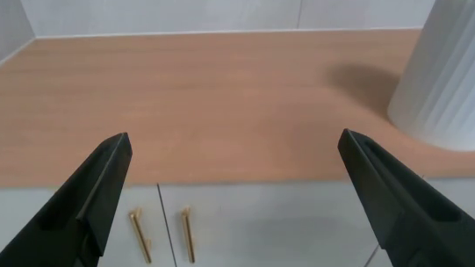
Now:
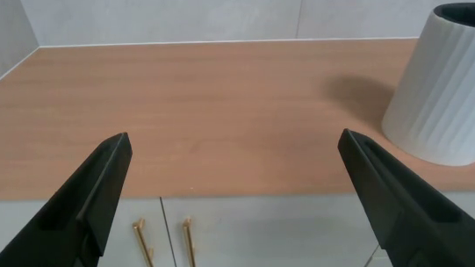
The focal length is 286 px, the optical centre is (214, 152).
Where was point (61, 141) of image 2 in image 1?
[56, 129]
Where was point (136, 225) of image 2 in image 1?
[133, 213]
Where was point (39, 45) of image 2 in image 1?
[34, 35]
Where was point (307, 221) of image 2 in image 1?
[311, 211]
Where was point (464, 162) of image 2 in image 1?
[474, 147]
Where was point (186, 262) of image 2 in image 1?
[185, 253]
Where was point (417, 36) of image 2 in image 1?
[421, 25]
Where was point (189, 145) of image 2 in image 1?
[188, 132]
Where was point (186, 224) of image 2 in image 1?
[185, 213]
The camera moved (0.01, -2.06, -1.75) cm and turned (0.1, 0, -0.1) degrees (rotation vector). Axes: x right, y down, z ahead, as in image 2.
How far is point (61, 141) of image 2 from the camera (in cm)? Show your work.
Match in image 1: (56, 129)
Lens distortion: small
Without the rotation = (56, 129) rotated by (-0.1, 0, 0.1) degrees = (56, 129)
Parallax in y = 129 − 141 = -12 px
Pixels from centre = 129 − 152 = -23 px
Depth = (focal length × move down − pixels from centre × move ahead) / parallax = (286 × (-2.06) − (-23) × (-1.75)) / (-12) = (-589.16 − 40.25) / (-12) = -629.41 / (-12) = 52.5 cm
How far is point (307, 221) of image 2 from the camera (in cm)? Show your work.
Match in image 1: (311, 211)
Lens distortion: small
Without the rotation = (311, 211) rotated by (-0.1, 0, 0.1) degrees = (311, 212)
Parallax in y = 212 − 221 = -9 px, too small to triangulate
Depth ≈ 47.1 cm
